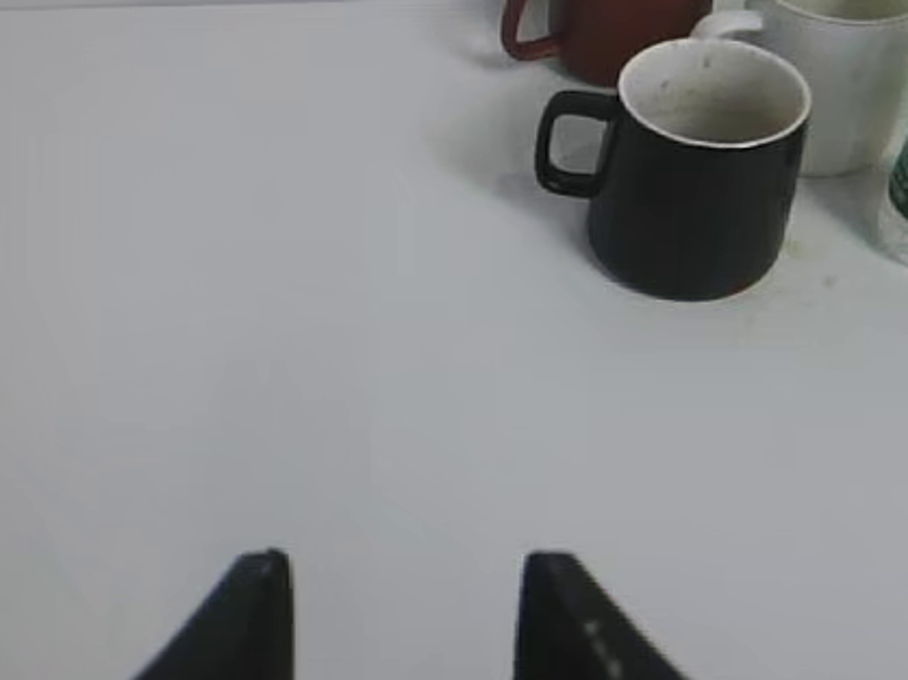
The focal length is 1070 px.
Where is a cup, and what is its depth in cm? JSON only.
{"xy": [689, 190], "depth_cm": 44.7}
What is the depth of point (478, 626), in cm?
38.2
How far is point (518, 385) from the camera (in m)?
0.461
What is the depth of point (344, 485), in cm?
42.6
